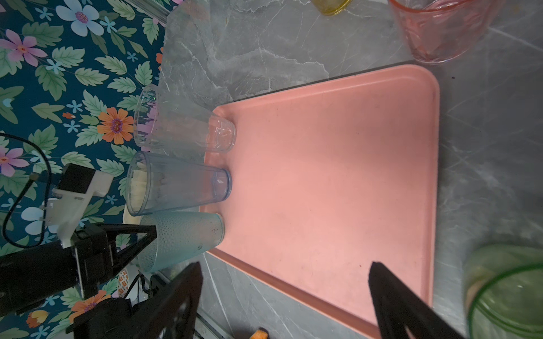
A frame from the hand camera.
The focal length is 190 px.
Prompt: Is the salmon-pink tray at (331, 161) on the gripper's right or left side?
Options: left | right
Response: right

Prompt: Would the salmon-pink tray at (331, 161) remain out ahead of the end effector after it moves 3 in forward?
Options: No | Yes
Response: Yes

